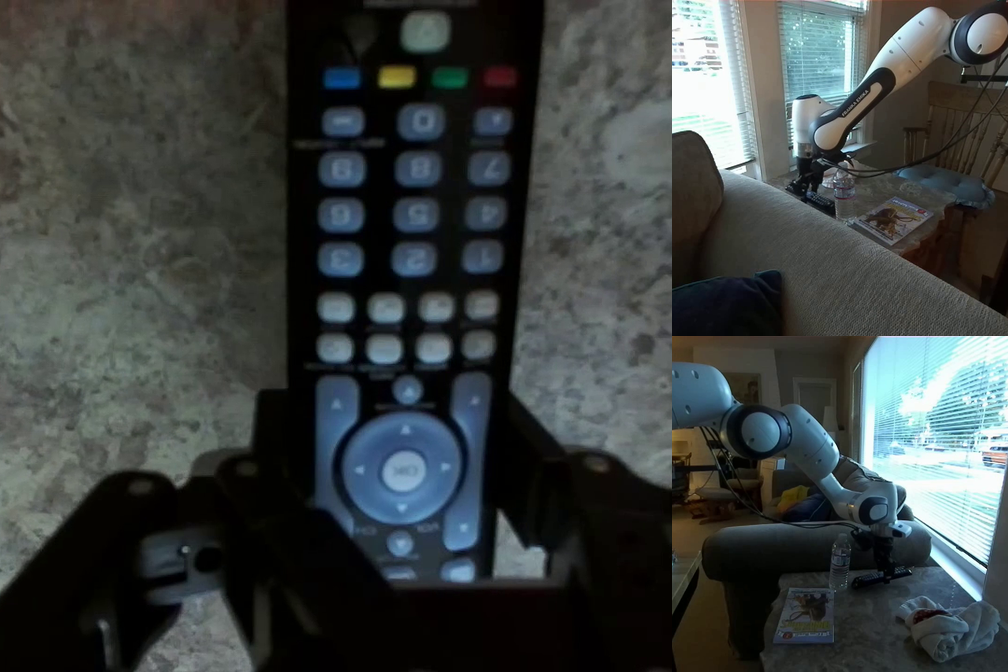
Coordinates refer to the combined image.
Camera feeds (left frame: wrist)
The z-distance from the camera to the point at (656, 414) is 19.1 cm.
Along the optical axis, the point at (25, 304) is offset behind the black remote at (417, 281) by 2.9 cm.
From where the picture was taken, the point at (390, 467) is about 14.7 cm away.
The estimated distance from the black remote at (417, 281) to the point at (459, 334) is 1.5 cm.
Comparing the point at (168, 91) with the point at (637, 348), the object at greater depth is the point at (637, 348).
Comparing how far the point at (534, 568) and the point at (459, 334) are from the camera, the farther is the point at (534, 568).
